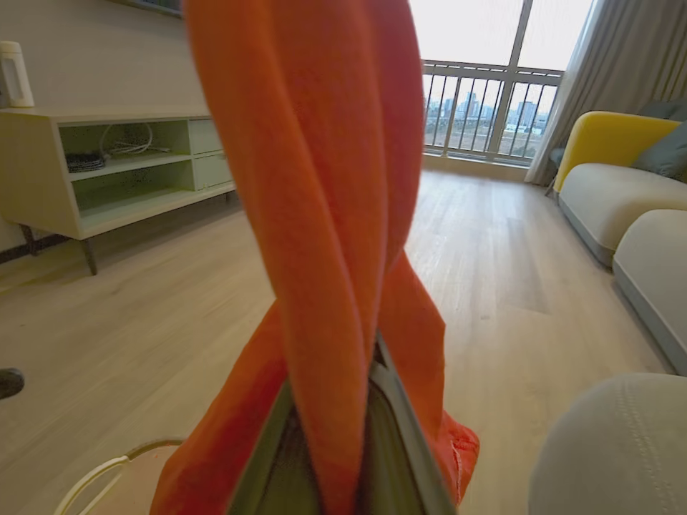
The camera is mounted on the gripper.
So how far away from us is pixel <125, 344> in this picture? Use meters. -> 0.935 m
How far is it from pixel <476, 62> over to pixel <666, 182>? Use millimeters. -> 2646 mm
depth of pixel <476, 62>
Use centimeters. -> 373.4 cm
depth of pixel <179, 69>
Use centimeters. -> 175.8 cm
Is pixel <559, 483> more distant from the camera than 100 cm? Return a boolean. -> false
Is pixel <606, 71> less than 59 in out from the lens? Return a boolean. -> false
